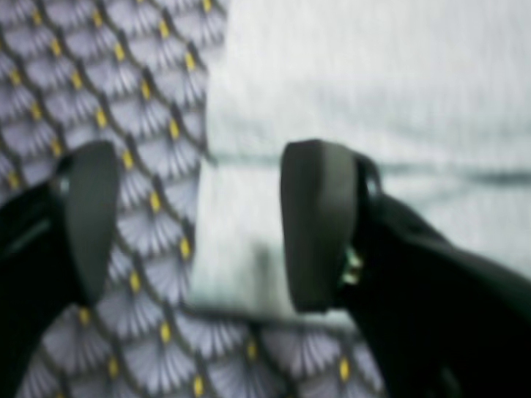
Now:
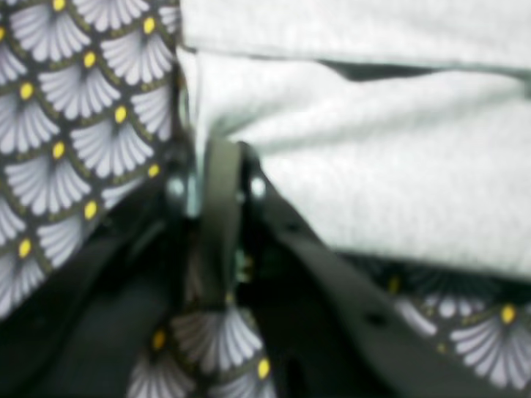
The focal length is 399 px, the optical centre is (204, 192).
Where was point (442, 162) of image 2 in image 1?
hidden
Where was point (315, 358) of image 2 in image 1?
on the gripper
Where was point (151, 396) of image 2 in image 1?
out of view
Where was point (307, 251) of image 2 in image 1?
on the gripper
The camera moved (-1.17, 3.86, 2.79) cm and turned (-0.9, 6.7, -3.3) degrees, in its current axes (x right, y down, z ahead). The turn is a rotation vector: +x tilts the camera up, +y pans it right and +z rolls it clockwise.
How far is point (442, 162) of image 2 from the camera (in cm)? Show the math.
Match in image 1: hidden, so can't triangulate
Depth ≈ 13.7 cm
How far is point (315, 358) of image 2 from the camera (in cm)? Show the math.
Match in image 1: it moves with the camera, so can't triangulate
Depth ≈ 6.9 cm
